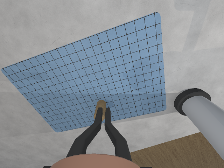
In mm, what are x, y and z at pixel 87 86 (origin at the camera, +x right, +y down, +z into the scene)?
(-72, 7, 271)

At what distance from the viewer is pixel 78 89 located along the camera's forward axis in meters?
0.28

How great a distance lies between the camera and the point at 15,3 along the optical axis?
0.615ft

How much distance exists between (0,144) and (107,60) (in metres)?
0.61

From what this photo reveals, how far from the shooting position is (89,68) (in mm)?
247

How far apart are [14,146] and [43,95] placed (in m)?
0.36

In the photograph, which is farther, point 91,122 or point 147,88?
point 91,122

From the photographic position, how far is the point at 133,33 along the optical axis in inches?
8.17

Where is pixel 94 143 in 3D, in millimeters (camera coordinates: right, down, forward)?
(-75, 251, 399)

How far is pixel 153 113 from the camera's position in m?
0.32

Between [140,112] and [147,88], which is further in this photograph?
[140,112]

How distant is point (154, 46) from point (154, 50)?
11 millimetres

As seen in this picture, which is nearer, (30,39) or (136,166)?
(136,166)

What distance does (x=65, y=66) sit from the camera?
0.803ft

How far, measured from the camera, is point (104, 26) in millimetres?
203

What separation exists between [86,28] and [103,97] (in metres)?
0.18

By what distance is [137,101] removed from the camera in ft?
0.96
